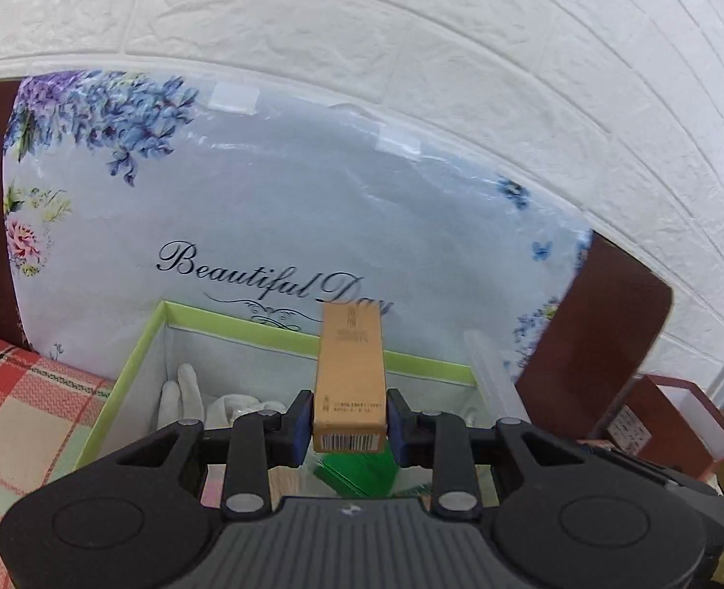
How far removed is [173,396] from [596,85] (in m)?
0.440

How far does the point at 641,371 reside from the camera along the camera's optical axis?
40.5 centimetres

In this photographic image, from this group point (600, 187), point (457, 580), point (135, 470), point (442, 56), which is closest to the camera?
point (457, 580)

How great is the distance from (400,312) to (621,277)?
0.234m

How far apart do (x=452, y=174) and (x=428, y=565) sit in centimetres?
22.8

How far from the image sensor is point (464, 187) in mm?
233

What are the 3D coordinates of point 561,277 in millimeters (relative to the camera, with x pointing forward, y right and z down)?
(279, 174, -16)

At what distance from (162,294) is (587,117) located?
0.372m

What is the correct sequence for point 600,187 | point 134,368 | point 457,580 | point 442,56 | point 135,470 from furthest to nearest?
point 600,187
point 442,56
point 134,368
point 135,470
point 457,580

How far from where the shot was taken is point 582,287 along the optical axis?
28.9cm

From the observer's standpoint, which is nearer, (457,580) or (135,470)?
(457,580)

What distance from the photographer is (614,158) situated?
25.5 cm

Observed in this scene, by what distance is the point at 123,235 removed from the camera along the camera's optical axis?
211 mm

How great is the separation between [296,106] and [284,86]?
2.2 cm

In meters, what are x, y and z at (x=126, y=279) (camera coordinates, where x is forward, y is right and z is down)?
(0.227, -0.174, -0.013)

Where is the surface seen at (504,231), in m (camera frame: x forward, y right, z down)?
(0.252, 0.107, -0.047)

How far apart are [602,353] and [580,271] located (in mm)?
129

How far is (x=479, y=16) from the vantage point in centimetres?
19.3

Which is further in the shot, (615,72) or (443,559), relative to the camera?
(615,72)

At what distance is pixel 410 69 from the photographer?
211 millimetres

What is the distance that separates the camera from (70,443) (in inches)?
7.48

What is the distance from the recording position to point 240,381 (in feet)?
0.913

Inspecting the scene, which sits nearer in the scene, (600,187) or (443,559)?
(443,559)
